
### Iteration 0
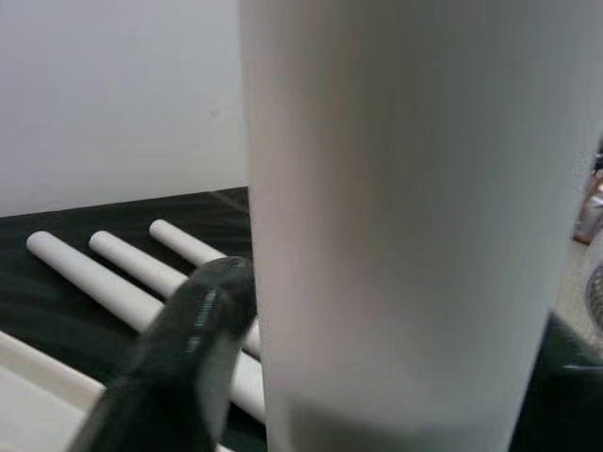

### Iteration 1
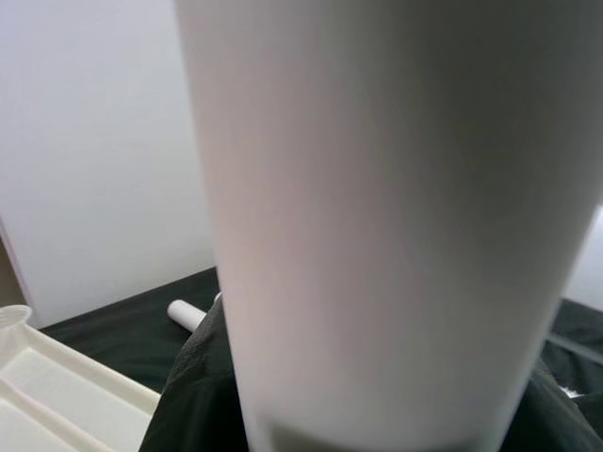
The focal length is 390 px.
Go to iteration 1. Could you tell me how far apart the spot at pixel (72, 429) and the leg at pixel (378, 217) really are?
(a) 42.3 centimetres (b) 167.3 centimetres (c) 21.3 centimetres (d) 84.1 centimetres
a
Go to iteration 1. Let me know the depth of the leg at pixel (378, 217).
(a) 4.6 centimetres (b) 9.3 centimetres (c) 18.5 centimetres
a
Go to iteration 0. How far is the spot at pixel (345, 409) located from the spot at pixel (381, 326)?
1.6 centimetres
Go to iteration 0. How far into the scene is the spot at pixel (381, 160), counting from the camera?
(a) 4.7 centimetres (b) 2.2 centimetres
a
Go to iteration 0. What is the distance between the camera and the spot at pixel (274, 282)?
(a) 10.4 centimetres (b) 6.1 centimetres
b
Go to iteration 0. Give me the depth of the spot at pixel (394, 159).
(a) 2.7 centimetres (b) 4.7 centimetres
b
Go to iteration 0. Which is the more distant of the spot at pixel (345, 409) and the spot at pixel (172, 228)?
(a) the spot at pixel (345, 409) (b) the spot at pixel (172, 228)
b
